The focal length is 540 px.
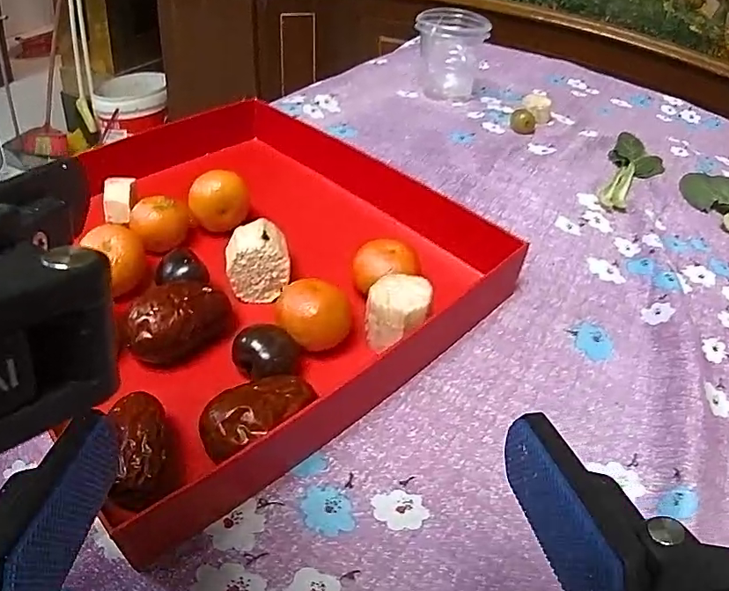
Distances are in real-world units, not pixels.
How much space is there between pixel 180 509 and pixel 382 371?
95mm

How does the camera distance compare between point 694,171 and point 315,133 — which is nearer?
point 315,133

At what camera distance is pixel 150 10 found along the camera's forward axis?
187.6 centimetres

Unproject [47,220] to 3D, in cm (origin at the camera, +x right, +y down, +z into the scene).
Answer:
(-5.8, -1.3, 8.6)

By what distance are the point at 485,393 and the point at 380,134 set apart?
282 millimetres

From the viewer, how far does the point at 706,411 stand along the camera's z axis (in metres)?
0.229

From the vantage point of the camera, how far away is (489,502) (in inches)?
7.72

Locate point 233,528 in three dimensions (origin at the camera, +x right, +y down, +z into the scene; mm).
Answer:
(-46, 86, 180)

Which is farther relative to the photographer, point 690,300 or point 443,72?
point 443,72

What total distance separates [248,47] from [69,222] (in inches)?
61.04

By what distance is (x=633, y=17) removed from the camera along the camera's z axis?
1117mm

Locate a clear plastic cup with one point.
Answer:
[453,54]

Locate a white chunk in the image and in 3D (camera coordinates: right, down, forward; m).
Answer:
(534, 104), at (0.172, -0.186, 0.493)

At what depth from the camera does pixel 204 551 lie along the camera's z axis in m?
0.171

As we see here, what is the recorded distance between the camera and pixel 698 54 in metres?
1.051

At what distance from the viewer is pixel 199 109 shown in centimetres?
168.4

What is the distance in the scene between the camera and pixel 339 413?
0.205 metres

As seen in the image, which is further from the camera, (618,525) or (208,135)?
(208,135)

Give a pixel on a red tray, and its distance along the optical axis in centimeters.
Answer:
(336, 175), 35.4 centimeters

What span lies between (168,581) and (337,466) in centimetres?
7.9
